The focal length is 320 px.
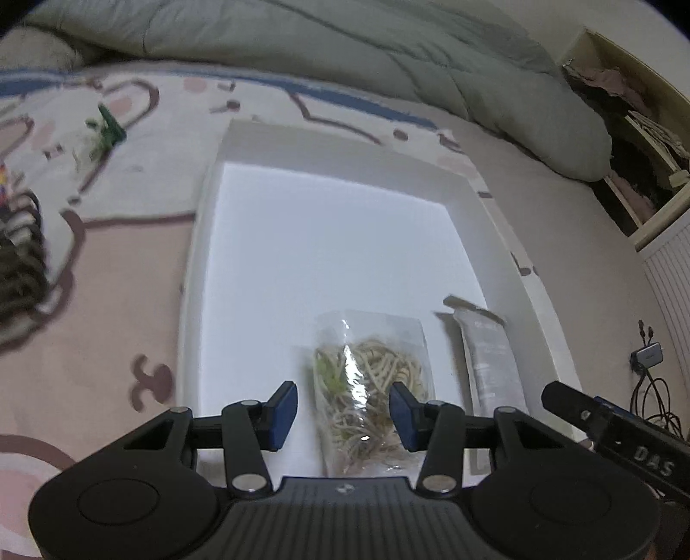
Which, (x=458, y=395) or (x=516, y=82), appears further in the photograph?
(x=516, y=82)

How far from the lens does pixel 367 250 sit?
27.7cm

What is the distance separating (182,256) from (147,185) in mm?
93

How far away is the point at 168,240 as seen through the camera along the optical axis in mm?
211

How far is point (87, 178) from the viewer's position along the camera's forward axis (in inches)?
8.18

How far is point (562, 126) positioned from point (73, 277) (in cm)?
113.4

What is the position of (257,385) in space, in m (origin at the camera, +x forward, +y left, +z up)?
(0.187, 0.052, -0.043)

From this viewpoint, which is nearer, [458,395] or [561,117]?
[458,395]

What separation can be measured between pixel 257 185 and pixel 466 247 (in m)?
0.229

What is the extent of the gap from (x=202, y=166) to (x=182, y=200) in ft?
0.170

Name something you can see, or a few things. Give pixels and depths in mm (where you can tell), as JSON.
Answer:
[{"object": "grey sachet", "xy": [492, 362], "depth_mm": 236}, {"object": "green clip", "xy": [108, 129], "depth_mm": 221}, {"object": "dark coiled hair tie", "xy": [22, 267]}, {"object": "white shallow box", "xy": [203, 241]}]

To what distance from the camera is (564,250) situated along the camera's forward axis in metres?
0.494

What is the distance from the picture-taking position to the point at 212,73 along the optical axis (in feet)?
1.184

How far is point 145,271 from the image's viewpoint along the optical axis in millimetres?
193

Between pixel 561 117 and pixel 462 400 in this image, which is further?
pixel 561 117

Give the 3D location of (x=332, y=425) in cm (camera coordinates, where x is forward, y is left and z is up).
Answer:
(15.8, 0.6, -5.7)

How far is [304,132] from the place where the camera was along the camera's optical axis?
0.264 meters

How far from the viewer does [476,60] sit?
0.545 meters
